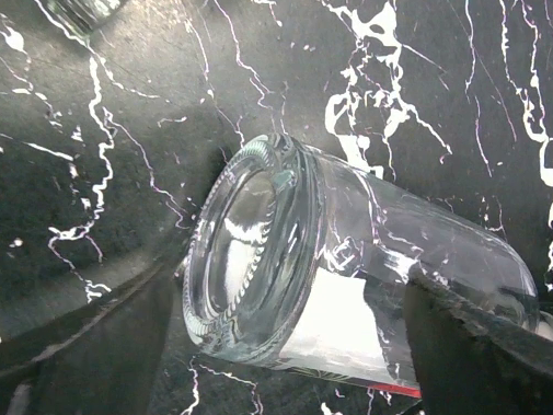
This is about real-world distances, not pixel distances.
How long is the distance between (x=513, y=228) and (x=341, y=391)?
0.162 metres

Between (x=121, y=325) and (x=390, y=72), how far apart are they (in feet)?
0.677

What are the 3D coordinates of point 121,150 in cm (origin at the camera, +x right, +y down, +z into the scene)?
(-6.9, -2.5, 21.2)

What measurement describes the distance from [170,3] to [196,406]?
200 mm

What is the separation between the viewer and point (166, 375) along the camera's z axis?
0.241 meters

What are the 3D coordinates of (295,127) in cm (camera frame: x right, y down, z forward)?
(1.0, -4.1, 24.3)

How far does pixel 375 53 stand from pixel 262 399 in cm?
20.1

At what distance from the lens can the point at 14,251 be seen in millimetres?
203

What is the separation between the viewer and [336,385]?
287 millimetres

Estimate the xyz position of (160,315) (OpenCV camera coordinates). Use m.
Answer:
(-0.033, 0.031, 0.137)

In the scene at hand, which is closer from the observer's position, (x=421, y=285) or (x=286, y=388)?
(x=421, y=285)

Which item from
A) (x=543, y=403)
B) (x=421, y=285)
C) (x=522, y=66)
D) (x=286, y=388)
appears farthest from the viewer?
(x=522, y=66)

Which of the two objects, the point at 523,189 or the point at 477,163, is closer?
the point at 477,163

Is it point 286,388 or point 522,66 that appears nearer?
point 286,388

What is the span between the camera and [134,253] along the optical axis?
0.223 metres

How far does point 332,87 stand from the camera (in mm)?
246

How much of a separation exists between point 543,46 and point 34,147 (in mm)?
301

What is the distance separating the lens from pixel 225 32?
0.220 metres

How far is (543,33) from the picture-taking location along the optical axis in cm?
29.7

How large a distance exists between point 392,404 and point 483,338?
0.824 ft

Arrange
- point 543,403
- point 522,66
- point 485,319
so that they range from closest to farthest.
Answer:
point 543,403 < point 485,319 < point 522,66

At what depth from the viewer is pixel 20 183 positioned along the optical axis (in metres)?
0.199

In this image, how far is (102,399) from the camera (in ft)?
0.312
